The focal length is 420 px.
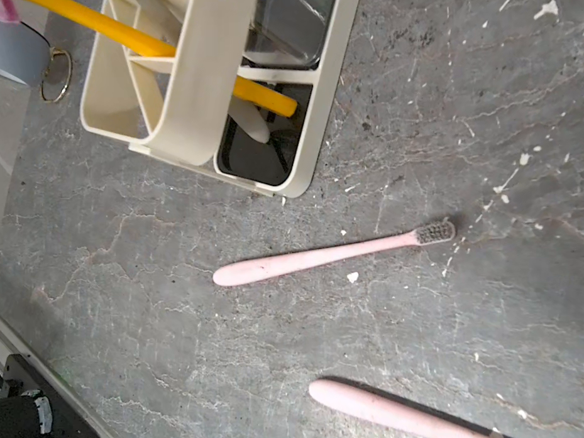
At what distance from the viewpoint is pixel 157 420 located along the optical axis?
1.149 feet

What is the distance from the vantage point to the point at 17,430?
420 millimetres

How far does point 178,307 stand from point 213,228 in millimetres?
69

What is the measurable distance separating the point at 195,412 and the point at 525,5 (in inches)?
12.98

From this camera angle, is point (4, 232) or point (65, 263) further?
point (4, 232)

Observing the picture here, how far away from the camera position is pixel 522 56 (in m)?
0.21

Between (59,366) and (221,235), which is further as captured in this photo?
(59,366)

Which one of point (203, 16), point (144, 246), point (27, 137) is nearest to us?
point (203, 16)

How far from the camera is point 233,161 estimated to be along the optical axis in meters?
0.32

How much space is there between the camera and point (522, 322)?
0.19 m

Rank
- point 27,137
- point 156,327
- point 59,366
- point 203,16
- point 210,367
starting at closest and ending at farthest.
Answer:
point 203,16 → point 210,367 → point 156,327 → point 59,366 → point 27,137

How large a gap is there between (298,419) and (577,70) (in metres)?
0.24

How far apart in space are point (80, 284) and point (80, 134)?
0.15m

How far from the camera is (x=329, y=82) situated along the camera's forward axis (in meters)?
0.28

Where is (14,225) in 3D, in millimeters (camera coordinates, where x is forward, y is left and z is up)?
(573, 340, -11)

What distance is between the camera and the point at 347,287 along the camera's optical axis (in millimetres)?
258

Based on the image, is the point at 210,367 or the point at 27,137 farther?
the point at 27,137

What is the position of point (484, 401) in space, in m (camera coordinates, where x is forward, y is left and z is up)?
(0.198, -0.097, -0.086)

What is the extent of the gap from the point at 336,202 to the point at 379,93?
0.07 metres

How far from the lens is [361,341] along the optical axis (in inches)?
9.69

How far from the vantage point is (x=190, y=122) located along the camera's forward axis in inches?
8.34

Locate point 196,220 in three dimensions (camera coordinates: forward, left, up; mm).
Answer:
(357, 75, -2)

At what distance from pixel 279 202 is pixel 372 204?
75 mm
